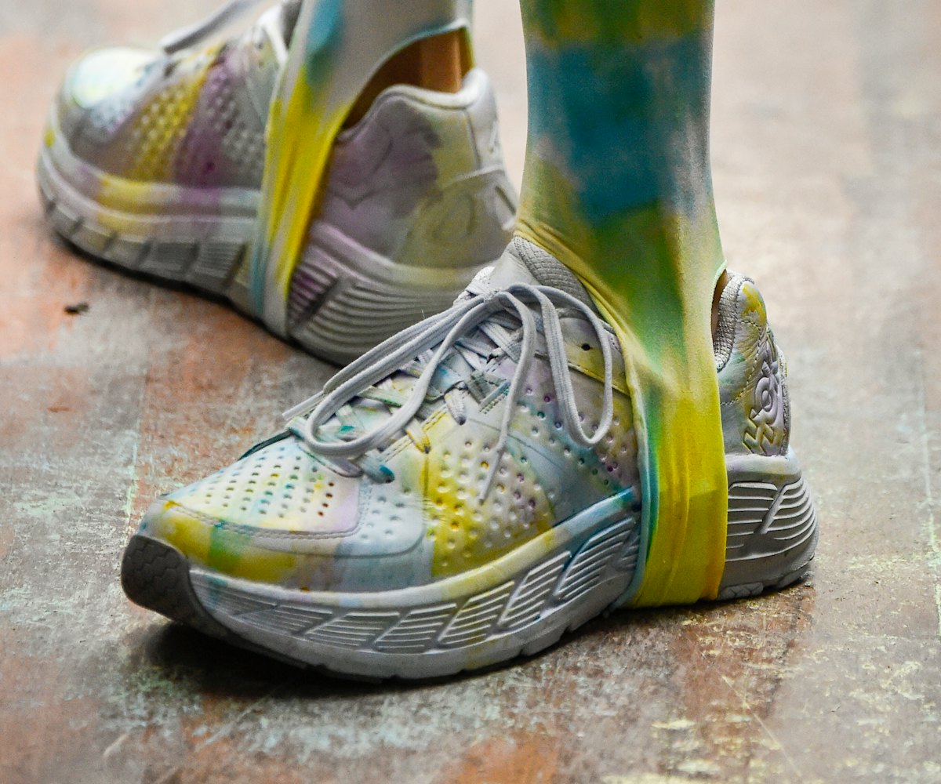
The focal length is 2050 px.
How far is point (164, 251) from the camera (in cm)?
119.7
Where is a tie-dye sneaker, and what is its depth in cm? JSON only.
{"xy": [466, 493], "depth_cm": 81.3}
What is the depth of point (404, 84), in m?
1.087
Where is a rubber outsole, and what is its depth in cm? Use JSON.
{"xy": [455, 618], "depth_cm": 80.5}
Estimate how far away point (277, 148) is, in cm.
110.7
